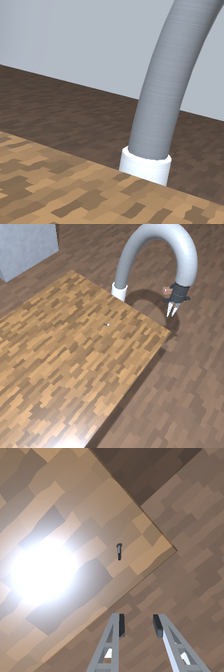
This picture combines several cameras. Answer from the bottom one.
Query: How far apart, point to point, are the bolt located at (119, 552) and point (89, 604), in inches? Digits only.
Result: 2.9
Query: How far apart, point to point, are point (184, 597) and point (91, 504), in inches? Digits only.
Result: 35.5
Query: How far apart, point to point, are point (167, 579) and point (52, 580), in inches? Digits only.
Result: 32.0
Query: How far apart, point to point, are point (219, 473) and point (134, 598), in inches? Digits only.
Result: 25.3
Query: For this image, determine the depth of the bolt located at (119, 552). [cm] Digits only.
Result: 23.9
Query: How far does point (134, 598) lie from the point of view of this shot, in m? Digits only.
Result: 1.024
